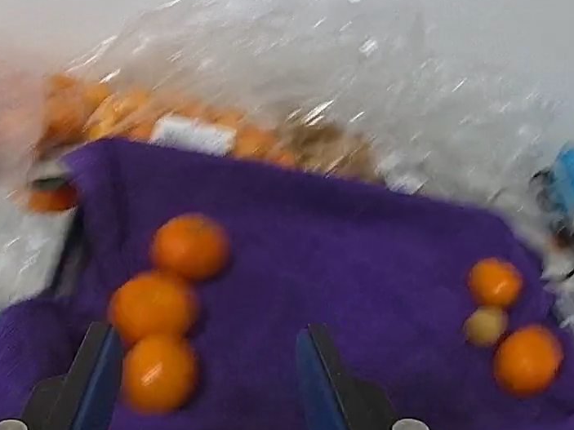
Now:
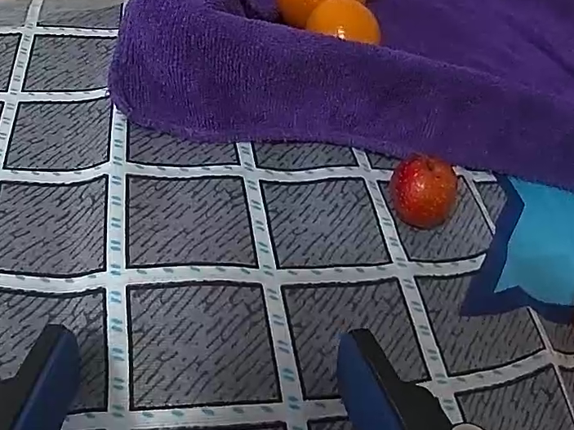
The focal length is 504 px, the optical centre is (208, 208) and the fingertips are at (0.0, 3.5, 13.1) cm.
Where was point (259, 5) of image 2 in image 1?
[92, 326]
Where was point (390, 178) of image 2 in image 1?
out of view
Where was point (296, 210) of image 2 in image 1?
out of view
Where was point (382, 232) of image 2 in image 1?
out of view
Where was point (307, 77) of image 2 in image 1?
out of view
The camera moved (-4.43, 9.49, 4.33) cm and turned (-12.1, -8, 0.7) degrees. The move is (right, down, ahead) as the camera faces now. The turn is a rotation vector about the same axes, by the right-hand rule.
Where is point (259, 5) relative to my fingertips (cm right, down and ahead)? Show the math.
Same point in image 1: (92, 326)
Lens distortion: too large to triangulate
Depth by eye: about 20.4 cm
Right of the camera: about 2.2 cm
Down from the camera: about -8.8 cm
Offset = (right, down, depth) - fingertips = (2.2, -8.8, 20.4) - (0.0, 3.5, 13.1) = (2.2, -12.3, 7.3) cm
Is that point where the fingertips would close? no
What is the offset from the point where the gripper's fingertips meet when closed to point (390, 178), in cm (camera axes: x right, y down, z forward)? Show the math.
Same point in image 1: out of view, so can't triangulate
Depth by eye: about 17.0 cm
Right of the camera: about 6.5 cm
Down from the camera: about -1.1 cm
Offset = (right, down, depth) - fingertips = (6.5, -1.1, 17.0) - (0.0, 3.5, 13.1) = (6.5, -4.6, 3.9) cm
Is that point where the fingertips would close? no
